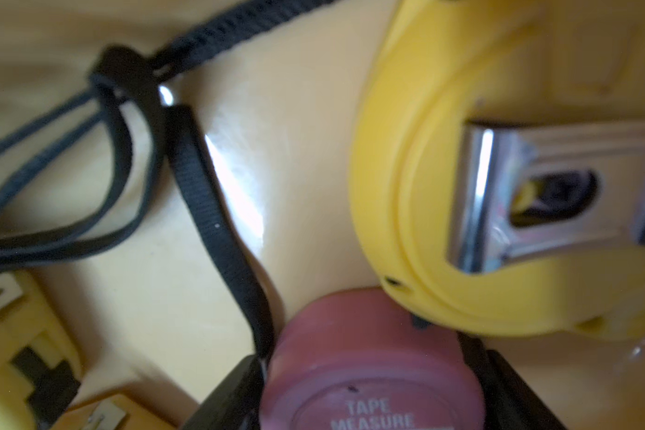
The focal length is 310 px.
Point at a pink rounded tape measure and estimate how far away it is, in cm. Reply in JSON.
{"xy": [373, 412], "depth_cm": 7.6}
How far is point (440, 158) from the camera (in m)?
0.041
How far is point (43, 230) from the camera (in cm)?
7.7
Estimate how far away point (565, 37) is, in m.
0.036
